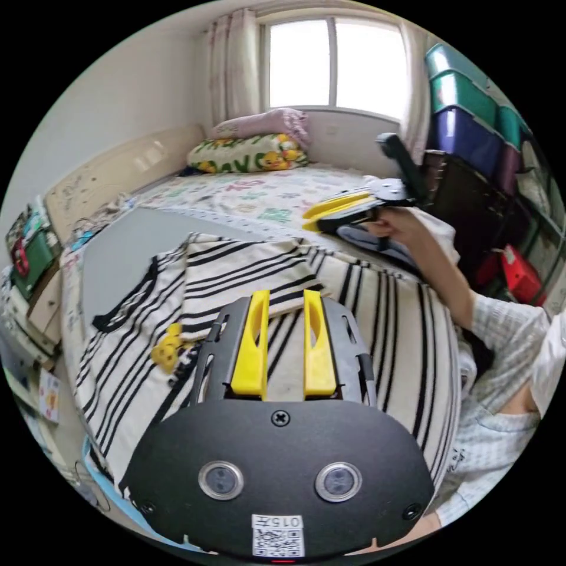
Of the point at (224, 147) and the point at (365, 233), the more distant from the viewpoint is the point at (224, 147).
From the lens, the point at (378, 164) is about 141cm away.
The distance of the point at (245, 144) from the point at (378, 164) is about 148cm.
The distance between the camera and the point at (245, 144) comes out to 121cm.
